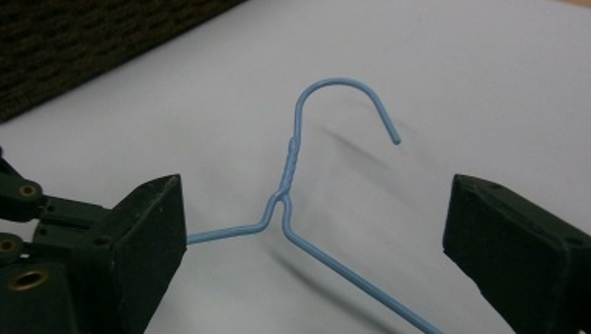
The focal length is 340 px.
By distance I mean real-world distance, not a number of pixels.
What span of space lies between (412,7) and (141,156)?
0.286 metres

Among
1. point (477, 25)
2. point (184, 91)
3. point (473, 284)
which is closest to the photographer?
point (473, 284)

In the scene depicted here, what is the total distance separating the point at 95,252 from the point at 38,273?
12 mm

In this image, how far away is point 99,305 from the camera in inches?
2.47

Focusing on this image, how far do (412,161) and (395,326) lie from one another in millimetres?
101

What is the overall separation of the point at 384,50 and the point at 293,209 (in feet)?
0.567

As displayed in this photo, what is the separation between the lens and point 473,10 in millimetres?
321

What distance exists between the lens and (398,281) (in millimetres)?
168

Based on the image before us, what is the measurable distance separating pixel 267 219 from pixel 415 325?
3.61 inches

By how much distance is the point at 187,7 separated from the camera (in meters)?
0.321

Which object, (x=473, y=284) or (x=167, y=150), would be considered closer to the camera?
(x=473, y=284)

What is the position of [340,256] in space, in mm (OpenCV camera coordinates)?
(24, 47, 179)

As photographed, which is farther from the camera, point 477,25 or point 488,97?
point 477,25

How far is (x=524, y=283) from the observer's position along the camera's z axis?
0.244 feet

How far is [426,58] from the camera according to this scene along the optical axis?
281 millimetres

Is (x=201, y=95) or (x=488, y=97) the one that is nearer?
(x=488, y=97)

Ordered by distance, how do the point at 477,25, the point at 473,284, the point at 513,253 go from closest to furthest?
the point at 513,253, the point at 473,284, the point at 477,25

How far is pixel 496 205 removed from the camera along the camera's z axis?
8.3cm

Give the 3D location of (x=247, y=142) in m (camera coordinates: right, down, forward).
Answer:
(-0.034, -0.017, 0.236)

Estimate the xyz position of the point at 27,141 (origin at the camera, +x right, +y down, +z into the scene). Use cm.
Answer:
(-20.9, -2.0, 25.5)

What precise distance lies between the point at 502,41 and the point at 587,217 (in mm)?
169

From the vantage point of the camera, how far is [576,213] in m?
0.185

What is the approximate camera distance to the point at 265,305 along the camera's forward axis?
166 mm
